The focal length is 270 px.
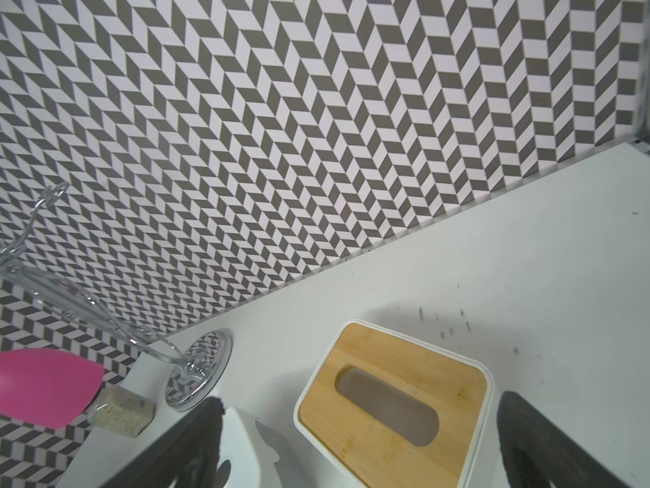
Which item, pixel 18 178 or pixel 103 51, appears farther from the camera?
pixel 18 178

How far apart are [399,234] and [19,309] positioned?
0.858 m

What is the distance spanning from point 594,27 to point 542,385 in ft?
1.241

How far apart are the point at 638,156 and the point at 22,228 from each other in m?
1.045

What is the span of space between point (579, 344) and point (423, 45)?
0.347 metres

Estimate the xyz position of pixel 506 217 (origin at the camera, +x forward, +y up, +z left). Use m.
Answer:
(0.374, 0.035, -0.256)

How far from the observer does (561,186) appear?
0.360 meters

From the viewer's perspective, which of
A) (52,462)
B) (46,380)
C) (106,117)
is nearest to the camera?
(46,380)

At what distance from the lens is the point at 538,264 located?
304 mm

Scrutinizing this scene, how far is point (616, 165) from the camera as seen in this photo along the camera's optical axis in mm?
337

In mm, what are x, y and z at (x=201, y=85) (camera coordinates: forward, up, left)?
(389, 203, 169)

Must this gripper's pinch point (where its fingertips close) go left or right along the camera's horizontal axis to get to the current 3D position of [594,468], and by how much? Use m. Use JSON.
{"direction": "right", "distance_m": 0.047}

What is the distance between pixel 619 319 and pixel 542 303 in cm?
5.7

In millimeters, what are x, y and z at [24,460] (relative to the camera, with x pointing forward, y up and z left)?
(562, -402, 599)

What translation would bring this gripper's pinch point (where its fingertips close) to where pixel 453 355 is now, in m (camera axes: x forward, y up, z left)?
(0.131, -0.034, -0.100)

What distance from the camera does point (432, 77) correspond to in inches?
14.03

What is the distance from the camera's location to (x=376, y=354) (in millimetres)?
269

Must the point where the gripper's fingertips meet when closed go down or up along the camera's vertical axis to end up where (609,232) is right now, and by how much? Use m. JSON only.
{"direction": "up", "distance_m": 0.065}

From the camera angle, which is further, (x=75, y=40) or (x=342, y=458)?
(x=75, y=40)

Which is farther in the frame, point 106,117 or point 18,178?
point 18,178

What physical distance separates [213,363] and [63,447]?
1.394 feet

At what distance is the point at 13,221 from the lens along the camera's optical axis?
576 millimetres

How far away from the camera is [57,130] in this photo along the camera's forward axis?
0.447 meters

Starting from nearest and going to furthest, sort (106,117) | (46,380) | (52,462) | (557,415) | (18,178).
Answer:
(557,415) → (46,380) → (106,117) → (18,178) → (52,462)

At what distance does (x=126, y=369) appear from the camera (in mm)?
777

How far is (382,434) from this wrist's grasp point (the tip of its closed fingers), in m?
0.160

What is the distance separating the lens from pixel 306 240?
0.537 metres
